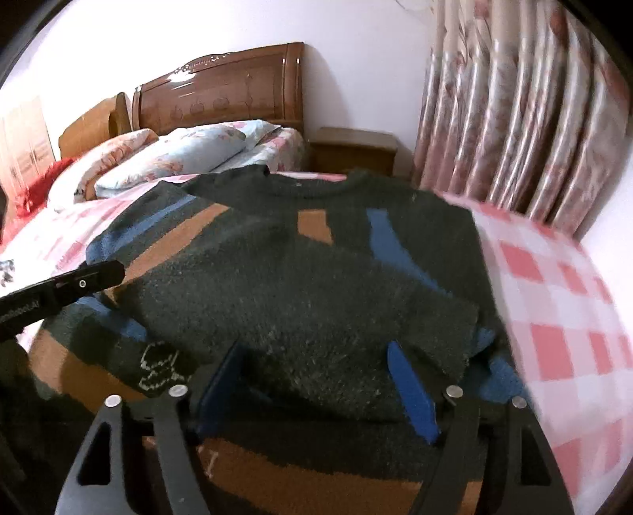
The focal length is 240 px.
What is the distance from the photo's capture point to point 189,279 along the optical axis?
14.9 centimetres

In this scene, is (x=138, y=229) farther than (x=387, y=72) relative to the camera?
No

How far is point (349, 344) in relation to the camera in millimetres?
119

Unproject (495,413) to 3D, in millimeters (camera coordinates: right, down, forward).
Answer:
(62, 47, 55)

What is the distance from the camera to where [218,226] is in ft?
0.631

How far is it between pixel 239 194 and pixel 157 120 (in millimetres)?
1940

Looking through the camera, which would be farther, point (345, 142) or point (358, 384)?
point (345, 142)

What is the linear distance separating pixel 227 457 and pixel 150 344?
0.292 feet

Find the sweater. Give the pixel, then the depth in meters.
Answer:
[301,285], 0.146 meters

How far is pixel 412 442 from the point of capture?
0.093 metres

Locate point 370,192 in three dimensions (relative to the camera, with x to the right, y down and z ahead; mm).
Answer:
(60, -88, 244)

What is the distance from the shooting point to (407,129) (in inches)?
49.21

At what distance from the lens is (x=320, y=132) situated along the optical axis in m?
1.267

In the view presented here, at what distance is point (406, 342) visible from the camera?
0.117 m

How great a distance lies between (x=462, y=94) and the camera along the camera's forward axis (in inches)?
23.13

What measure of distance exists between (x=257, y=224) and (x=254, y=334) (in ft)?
0.338

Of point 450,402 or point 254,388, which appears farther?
point 254,388

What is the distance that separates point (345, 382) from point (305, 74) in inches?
65.23
